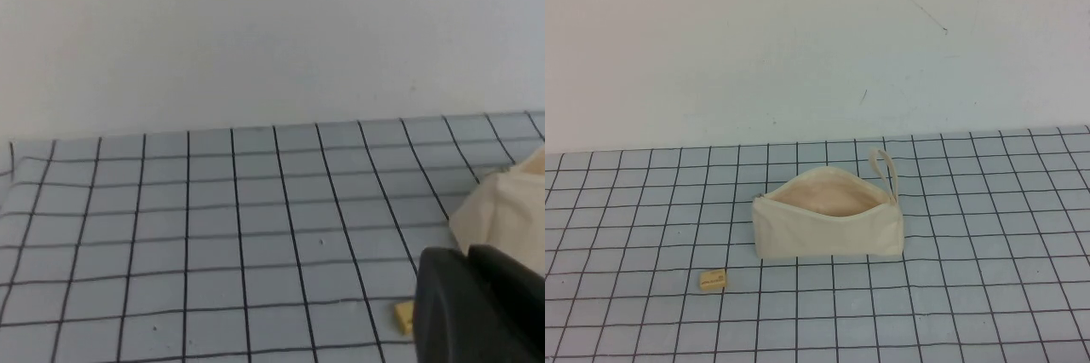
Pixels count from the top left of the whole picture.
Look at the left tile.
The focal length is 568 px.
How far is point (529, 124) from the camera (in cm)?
66.2
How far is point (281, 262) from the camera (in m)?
0.502
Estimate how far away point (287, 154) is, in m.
0.628
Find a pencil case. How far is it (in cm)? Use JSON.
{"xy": [507, 197], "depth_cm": 43.8}
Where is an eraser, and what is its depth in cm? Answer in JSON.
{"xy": [402, 315], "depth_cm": 44.5}
